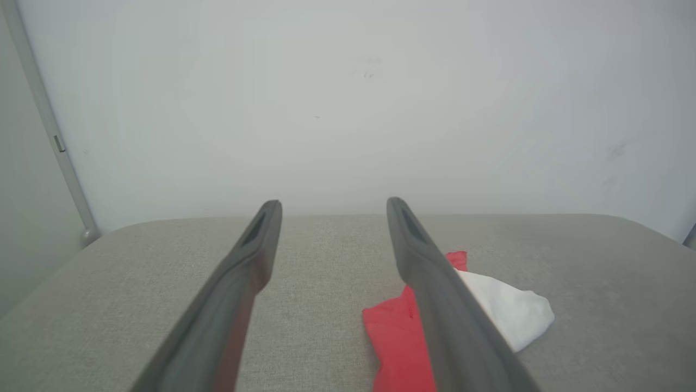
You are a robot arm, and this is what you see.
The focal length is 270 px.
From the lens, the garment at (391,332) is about 9.4 inches away.
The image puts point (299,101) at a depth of 22.4 inches.
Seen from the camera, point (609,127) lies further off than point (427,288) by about 23.7 inches.
